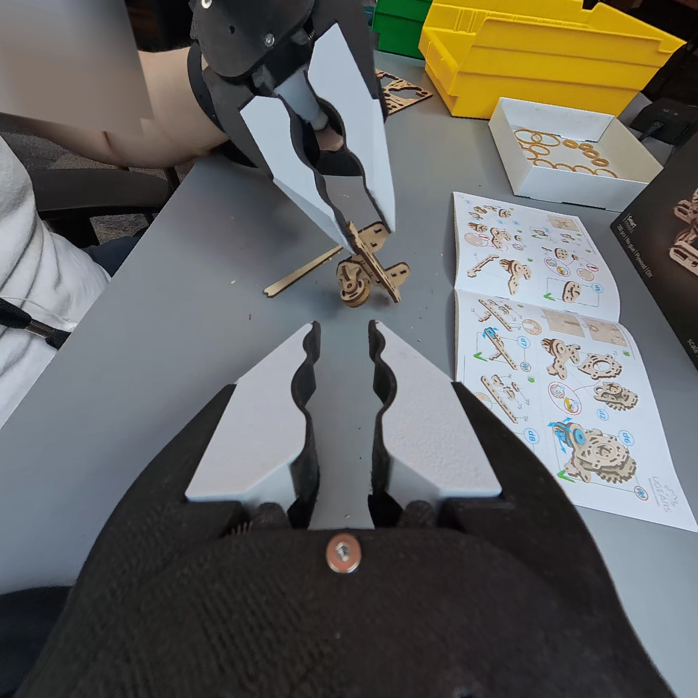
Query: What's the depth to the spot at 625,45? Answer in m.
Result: Roughly 0.374 m.
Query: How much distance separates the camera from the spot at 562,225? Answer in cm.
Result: 31.2 cm.
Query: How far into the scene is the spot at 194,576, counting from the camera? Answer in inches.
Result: It's roughly 1.9 in from the lens.
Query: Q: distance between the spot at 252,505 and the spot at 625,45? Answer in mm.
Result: Somewhere around 643 mm.
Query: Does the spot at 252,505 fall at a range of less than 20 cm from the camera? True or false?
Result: True
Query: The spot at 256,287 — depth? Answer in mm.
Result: Approximately 230 mm.
